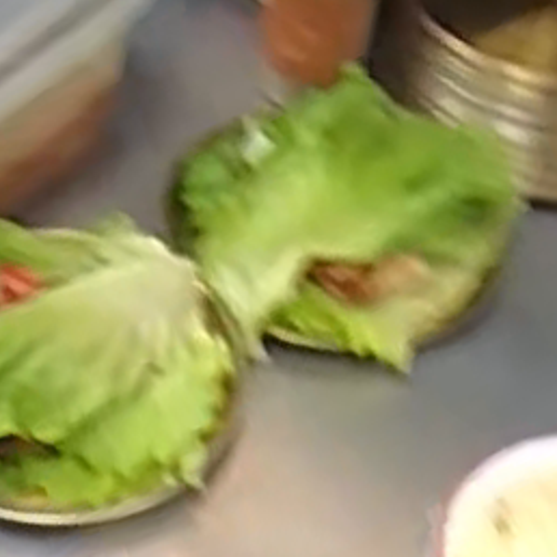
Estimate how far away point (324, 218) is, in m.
0.672
